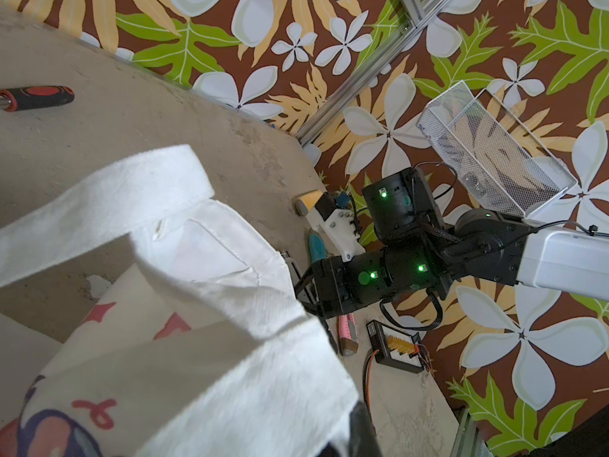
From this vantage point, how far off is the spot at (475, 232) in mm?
Somewhere near 303 millimeters.
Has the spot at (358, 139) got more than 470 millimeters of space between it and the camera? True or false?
true
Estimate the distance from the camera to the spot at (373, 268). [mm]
That's 376 millimeters.
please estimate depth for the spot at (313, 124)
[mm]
899 millimeters or so.
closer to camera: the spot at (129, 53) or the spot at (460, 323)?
It looks like the spot at (129, 53) is nearer.
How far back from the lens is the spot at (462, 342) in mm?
Estimated at 692 millimeters.
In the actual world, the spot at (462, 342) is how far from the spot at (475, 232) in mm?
489 millimeters
